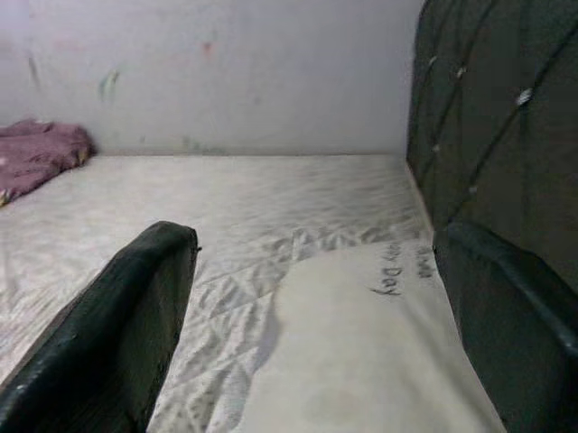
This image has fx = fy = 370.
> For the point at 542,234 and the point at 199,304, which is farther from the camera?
point at 199,304
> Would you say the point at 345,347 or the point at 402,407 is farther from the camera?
point at 345,347
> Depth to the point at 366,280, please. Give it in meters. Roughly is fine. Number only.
0.45
